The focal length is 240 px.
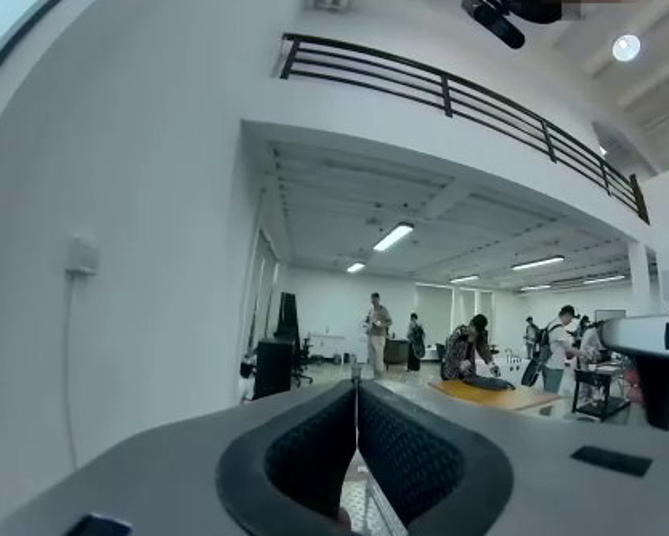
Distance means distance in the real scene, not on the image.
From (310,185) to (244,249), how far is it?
1078 millimetres

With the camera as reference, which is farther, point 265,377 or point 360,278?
point 360,278

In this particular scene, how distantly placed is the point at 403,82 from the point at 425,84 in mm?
259

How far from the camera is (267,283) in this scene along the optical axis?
15.906ft

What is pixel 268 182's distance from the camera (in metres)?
2.565

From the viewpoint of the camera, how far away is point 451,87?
1.917m

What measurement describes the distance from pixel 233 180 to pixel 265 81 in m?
0.780

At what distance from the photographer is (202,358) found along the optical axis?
1402mm

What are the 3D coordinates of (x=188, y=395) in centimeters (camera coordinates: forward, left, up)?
(118.1, 83.3, -72.1)

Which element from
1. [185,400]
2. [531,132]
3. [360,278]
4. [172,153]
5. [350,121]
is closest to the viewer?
[172,153]

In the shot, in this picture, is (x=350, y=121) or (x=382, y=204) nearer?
(x=350, y=121)

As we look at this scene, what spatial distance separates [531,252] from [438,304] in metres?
2.884

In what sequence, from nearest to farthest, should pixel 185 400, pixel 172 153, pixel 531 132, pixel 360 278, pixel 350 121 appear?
pixel 172 153 < pixel 185 400 < pixel 350 121 < pixel 531 132 < pixel 360 278

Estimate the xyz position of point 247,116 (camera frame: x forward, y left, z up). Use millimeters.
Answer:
(1414, 590, 1006)

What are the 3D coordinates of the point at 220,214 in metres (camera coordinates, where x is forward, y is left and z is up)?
(1.454, 0.728, 0.339)

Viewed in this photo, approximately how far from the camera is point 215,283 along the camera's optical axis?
1.558m

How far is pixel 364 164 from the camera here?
2173mm

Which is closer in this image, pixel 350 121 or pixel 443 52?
pixel 350 121

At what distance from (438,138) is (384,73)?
3.064 feet

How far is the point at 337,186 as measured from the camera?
2665 millimetres

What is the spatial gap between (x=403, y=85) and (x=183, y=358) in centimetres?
266.3

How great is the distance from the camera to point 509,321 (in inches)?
231.32

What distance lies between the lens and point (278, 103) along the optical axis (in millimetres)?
1456
